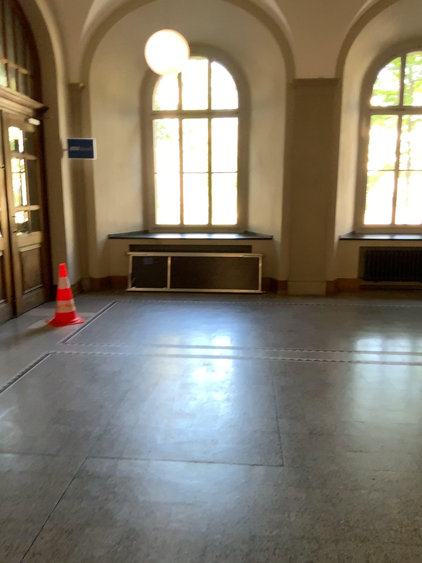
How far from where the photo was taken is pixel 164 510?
7.84 ft

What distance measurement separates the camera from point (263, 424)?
3.28 metres

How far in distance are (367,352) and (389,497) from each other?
7.83ft

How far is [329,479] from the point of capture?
2648 millimetres

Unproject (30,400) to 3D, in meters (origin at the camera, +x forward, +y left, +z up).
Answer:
(3.64, 1.39, -0.97)

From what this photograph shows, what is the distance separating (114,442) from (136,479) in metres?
0.46

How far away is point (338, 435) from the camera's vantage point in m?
3.12

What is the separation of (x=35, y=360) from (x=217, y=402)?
1.93m

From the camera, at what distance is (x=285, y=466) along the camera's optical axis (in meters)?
2.78

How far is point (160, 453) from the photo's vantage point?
9.55 feet

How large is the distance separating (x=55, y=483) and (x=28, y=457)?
0.36 m

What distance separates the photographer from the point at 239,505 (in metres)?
2.43

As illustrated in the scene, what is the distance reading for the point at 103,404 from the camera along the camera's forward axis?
357 centimetres

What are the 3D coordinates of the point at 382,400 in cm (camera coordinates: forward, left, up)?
(366, -135, -98)

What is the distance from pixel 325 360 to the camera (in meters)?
4.51

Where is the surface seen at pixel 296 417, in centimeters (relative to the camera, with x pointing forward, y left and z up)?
(337, -62, -103)
